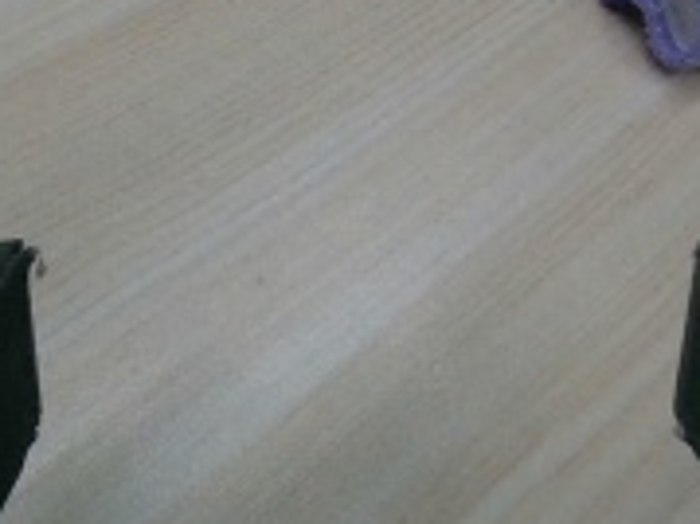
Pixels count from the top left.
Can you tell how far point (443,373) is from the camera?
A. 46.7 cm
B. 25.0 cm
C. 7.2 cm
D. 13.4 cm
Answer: D. 13.4 cm
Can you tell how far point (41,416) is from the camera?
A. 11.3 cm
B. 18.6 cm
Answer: A. 11.3 cm
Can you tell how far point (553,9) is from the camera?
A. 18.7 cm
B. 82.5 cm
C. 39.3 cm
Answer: A. 18.7 cm
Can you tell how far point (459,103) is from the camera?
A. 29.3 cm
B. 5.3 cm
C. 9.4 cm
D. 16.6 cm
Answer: D. 16.6 cm
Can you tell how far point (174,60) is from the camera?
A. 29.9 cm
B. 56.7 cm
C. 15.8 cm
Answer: C. 15.8 cm
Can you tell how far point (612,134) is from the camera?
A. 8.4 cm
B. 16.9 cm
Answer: B. 16.9 cm
